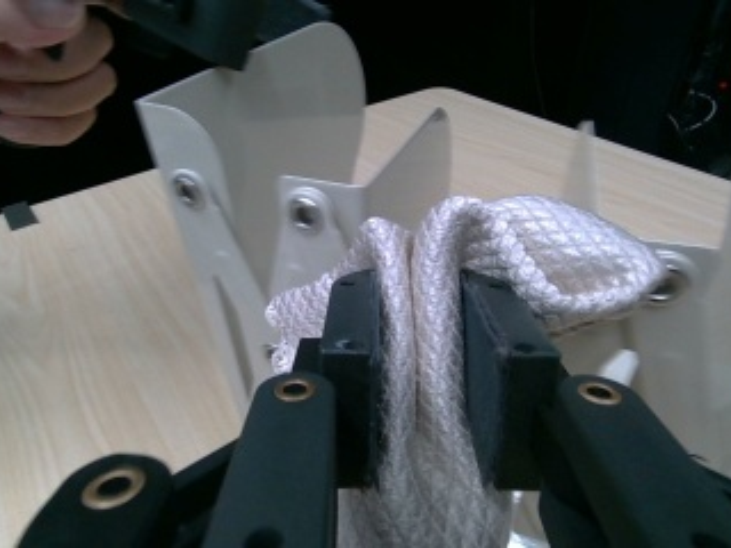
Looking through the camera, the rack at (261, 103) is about 0.179 m away.
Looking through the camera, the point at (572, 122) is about 1.558 m away.
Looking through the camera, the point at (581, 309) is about 0.083 m away.
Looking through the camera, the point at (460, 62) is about 1.453 m away.
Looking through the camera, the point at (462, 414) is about 0.081 m away.
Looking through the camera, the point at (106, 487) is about 0.057 m away.
